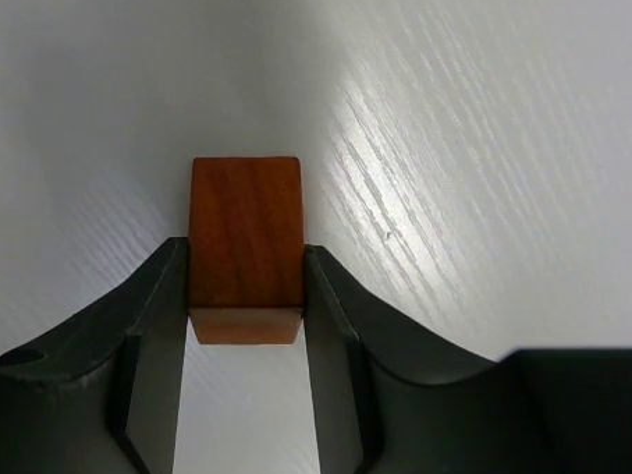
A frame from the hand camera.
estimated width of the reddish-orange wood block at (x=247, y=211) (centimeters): 2.8
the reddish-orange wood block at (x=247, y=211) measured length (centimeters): 5.1
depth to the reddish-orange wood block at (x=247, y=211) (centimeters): 14.1
